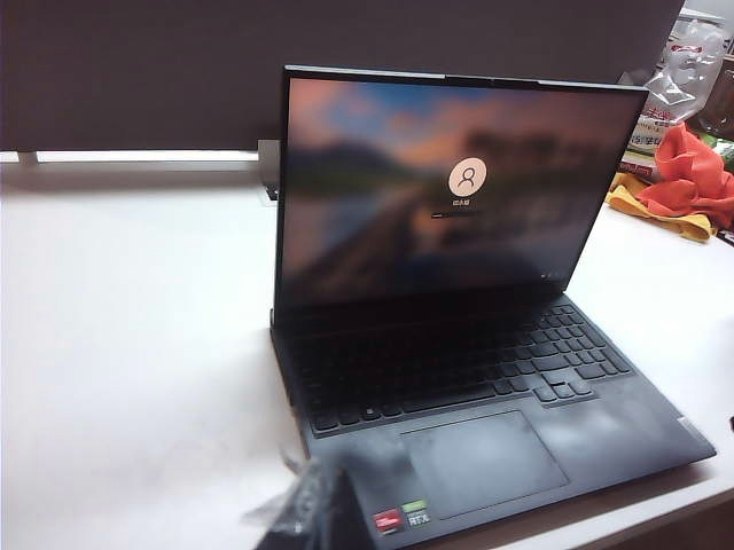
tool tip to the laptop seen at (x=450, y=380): 40.7 cm.
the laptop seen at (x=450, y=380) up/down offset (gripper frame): 24.4 cm down.
